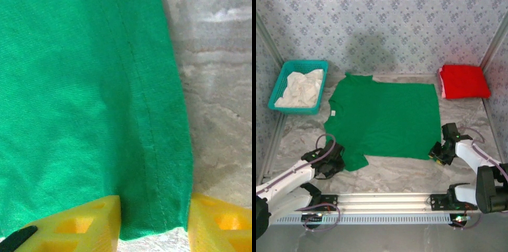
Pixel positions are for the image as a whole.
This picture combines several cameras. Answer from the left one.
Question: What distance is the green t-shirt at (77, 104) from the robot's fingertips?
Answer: approximately 2.2 in

